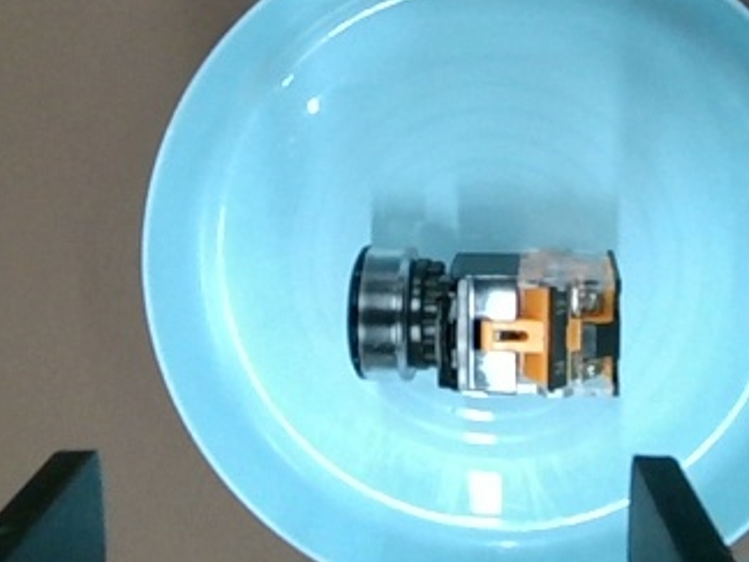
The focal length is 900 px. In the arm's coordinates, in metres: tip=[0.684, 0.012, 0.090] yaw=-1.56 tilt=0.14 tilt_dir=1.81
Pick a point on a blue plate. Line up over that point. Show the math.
Blue plate: pixel (253, 112)
Spot straight below the gripper: (413, 388)
Offset right in the picture ≈ -0.045 m
Offset up in the picture ≈ 0.068 m
Picture right, in the arm's axes = (cos(yaw), sin(yaw)) = (cos(-1.56), sin(-1.56)) = (0.011, -1.000)
Picture up, in the arm's axes = (-sin(yaw), cos(yaw)) = (1.000, 0.011)
Move = offset right × picture right + offset up × picture up = -0.045 × (0.011, -1.000) + 0.068 × (1.000, 0.011) = (0.068, 0.046) m
New position = tip + move = (0.684, 0.012) + (0.068, 0.046) = (0.752, 0.058) m
Length of the move = √(0.068² + 0.046²) = 0.082 m
Lined up to begin with (within 0.02 m)? 0.082 ≥ 0.02, so no
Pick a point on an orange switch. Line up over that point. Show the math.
Orange switch: pixel (484, 324)
Spot straight below the gripper: (413, 388)
Offset right in the picture ≈ 0.018 m
Offset up in the picture ≈ 0.019 m
Picture right, in the arm's axes = (cos(yaw), sin(yaw)) = (cos(-1.56), sin(-1.56)) = (0.011, -1.000)
Picture up, in the arm's axes = (-sin(yaw), cos(yaw)) = (1.000, 0.011)
Move = offset right × picture right + offset up × picture up = 0.018 × (0.011, -1.000) + 0.019 × (1.000, 0.011) = (0.019, -0.018) m
New position = tip + move = (0.684, 0.012) + (0.019, -0.018) = (0.703, -0.006) m
Length of the move = √(0.019² + (-0.018)²) = 0.026 m
Lined up to begin with (within 0.02 m)? 0.026 ≥ 0.02, so no
